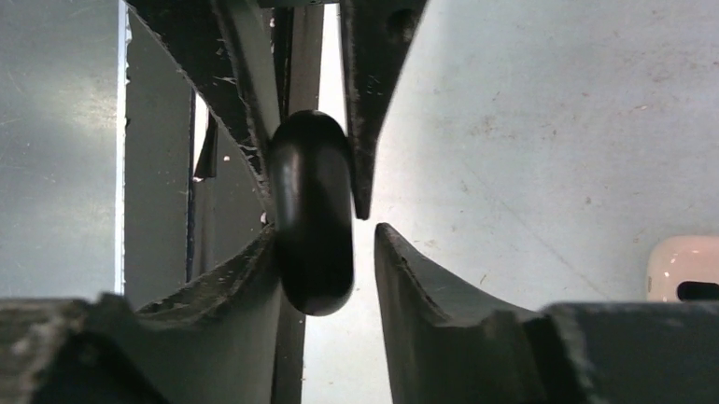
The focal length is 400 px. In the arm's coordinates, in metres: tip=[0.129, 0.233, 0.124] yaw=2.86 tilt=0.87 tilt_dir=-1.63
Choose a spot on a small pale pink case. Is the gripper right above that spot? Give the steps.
Small pale pink case: pixel (685, 261)
Spot straight below the gripper: (328, 231)
Gap right in the picture ≈ 0.161 m
Gap up in the picture ≈ -0.026 m
Picture right, in the arm's axes = (cos(yaw), sin(yaw)) = (cos(2.86), sin(2.86)) = (-0.961, 0.278)
Picture up, in the arm's axes = (-sin(yaw), cos(yaw)) = (-0.278, -0.961)
Move = gap right * picture right + gap up * picture up = 0.161 * (-0.961, 0.278) + (-0.026) * (-0.278, -0.961) = (-0.147, 0.070) m
Target = tip + move = (0.129, 0.233) + (-0.147, 0.070) = (-0.018, 0.303) m
Distance to move = sqrt((-0.147)^2 + 0.070^2) = 0.163 m
Lined up (within 0.02 m)? 0.163 >= 0.02, so no
